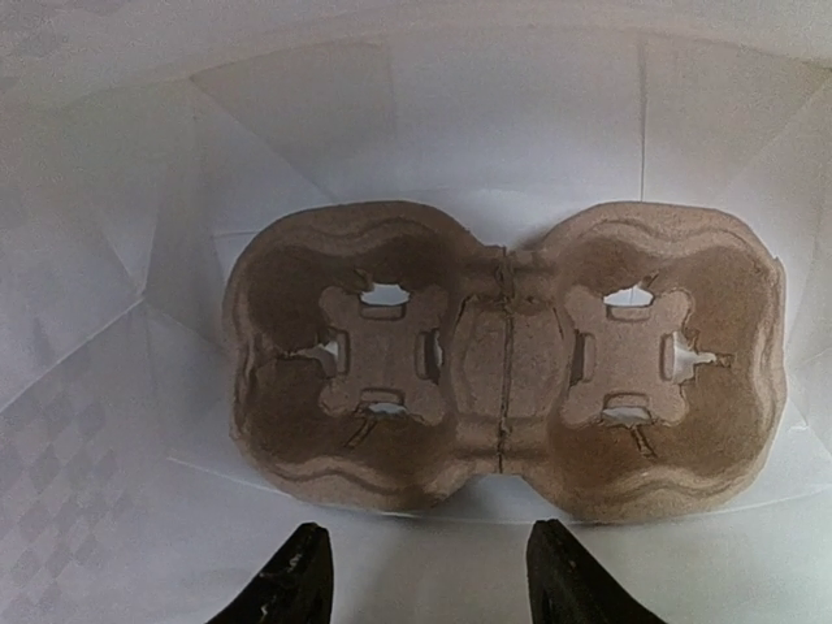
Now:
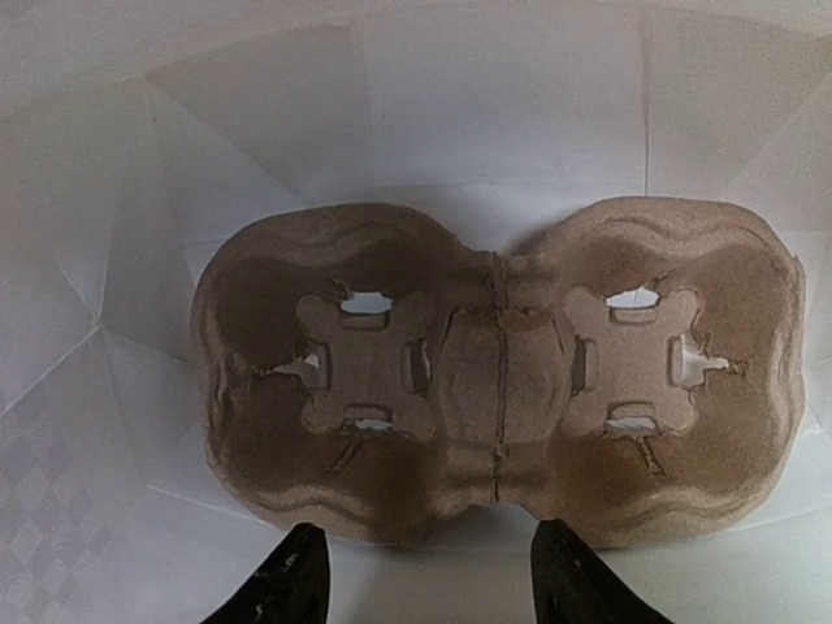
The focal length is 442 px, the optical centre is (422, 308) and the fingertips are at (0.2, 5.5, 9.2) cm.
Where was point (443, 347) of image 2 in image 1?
[455, 329]
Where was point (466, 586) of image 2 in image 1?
[469, 553]
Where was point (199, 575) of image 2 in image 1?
[216, 540]
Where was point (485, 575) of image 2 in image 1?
[488, 541]
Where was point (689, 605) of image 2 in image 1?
[680, 577]
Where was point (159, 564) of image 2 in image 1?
[178, 529]
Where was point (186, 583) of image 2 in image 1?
[203, 547]
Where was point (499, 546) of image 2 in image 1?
[501, 516]
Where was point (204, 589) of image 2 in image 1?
[220, 554]
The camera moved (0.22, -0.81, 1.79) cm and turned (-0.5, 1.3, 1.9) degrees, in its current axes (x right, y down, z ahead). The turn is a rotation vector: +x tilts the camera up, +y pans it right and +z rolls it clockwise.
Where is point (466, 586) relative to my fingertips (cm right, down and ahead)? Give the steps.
In image 1: (469, 553)
Lens distortion: too large to triangulate
Depth ≈ 14.3 cm
Right of the camera ≈ 1.6 cm
Down from the camera ≈ 10.5 cm
Offset = (right, down, depth) − fingertips = (1.6, 10.5, 14.3) − (0.2, 5.5, 9.2) = (1.4, 5.0, 5.1) cm
Between the fingers? no
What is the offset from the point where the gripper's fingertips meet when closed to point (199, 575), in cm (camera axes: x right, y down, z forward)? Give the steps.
In image 1: (216, 540)
Lens distortion: too large to triangulate
Depth ≈ 15.5 cm
Right of the camera ≈ -9.9 cm
Down from the camera ≈ 11.9 cm
Offset = (right, down, depth) − fingertips = (-9.9, 11.9, 15.5) − (0.2, 5.5, 9.2) = (-10.1, 6.4, 6.3) cm
Between the fingers? no
